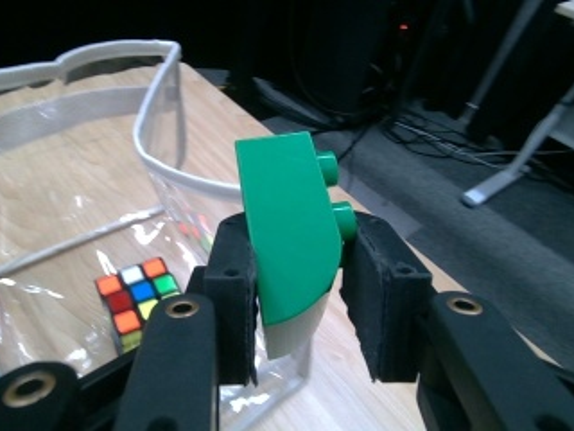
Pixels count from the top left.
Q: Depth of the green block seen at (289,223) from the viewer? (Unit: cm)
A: Its depth is about 9.2 cm.
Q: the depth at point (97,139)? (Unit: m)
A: Around 0.500 m.
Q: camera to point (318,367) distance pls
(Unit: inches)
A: I'd say 13.7 in.
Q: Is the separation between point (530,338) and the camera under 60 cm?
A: no
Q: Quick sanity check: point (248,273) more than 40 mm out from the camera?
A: yes
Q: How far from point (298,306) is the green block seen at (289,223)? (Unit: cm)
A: Best guess: 2.0 cm.
